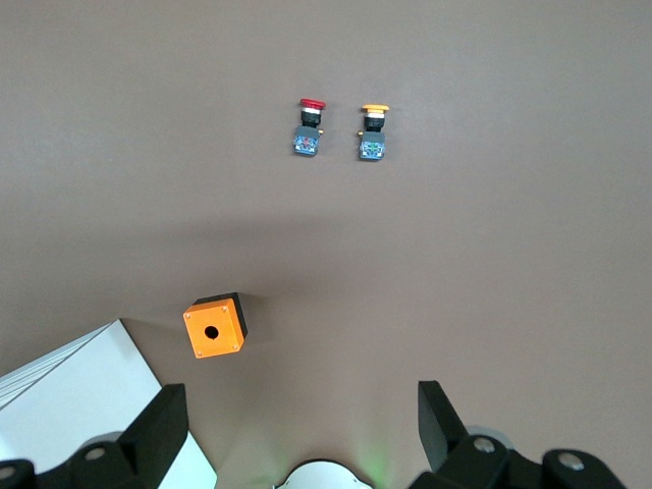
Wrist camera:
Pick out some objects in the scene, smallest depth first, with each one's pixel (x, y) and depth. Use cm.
- small toy figure: [308, 134], 56.7 cm
- small toy figure: [372, 147], 57.1 cm
- orange and black cube: [215, 325], 60.1 cm

